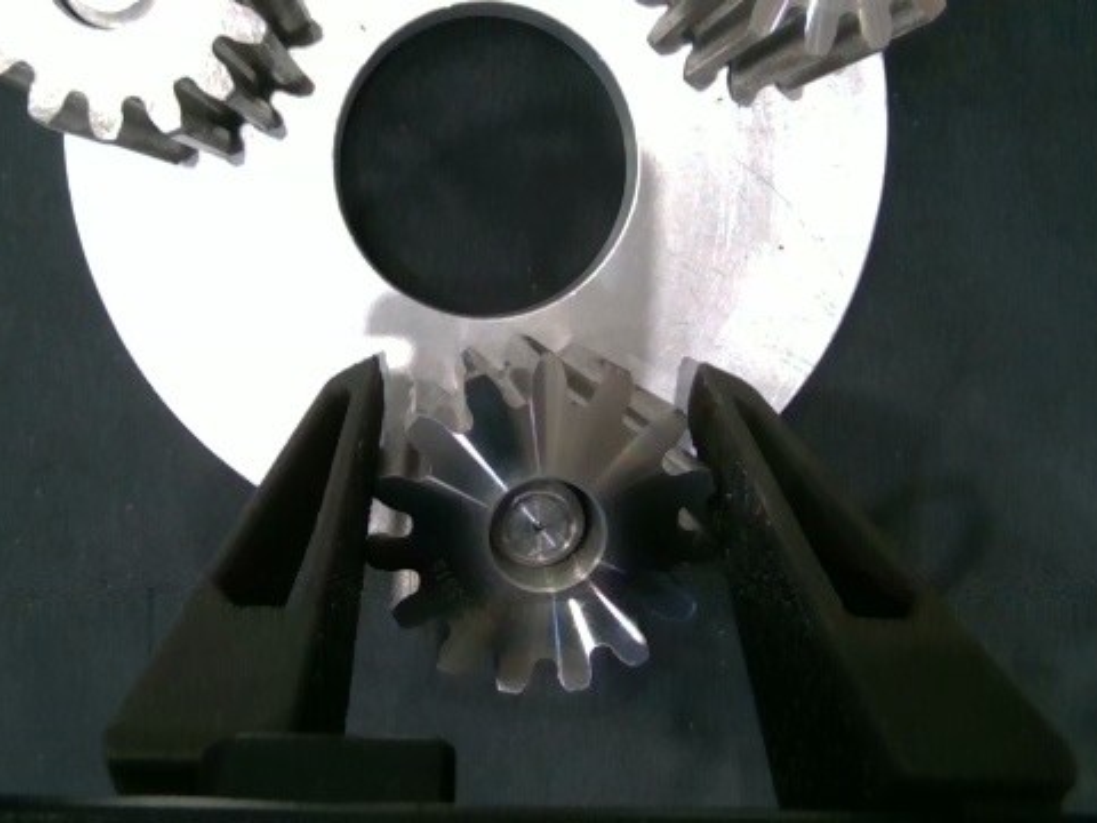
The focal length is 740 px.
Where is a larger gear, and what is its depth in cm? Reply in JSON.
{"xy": [538, 545], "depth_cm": 10.6}
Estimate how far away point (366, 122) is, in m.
0.128
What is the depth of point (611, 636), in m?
0.108
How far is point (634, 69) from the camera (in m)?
0.124
